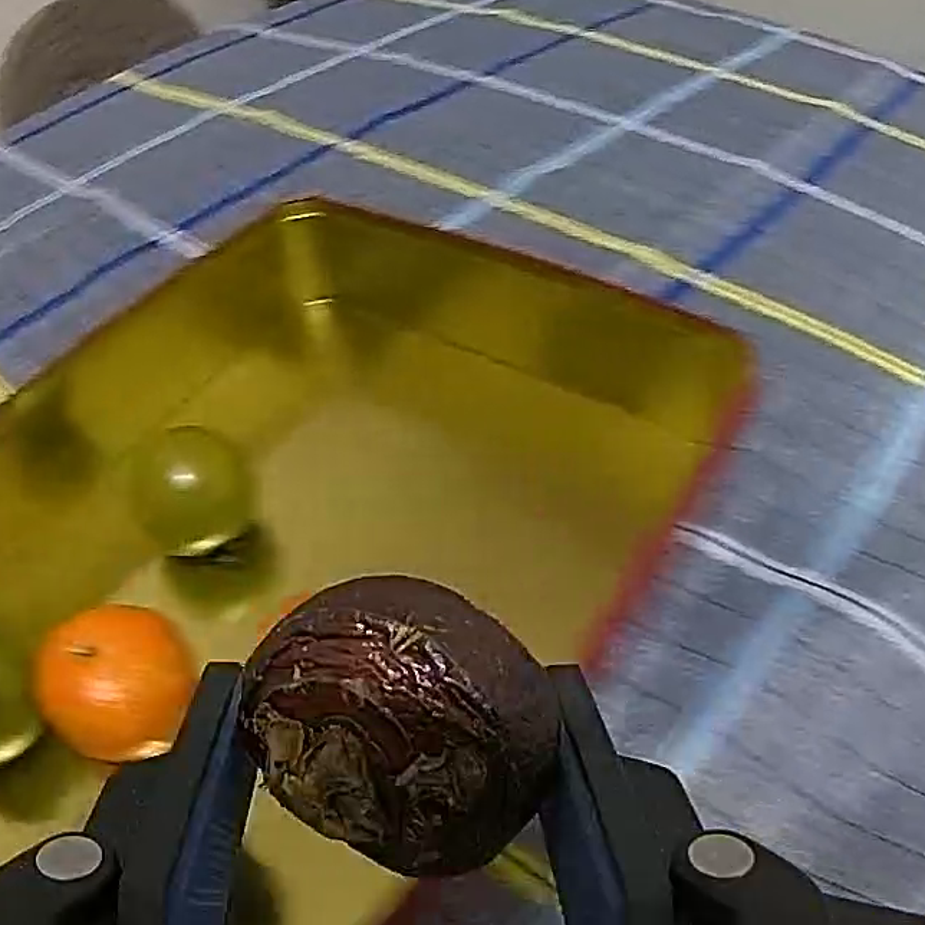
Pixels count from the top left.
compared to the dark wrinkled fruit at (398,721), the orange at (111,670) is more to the left in this shot.
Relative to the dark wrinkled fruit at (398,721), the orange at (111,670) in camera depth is farther.
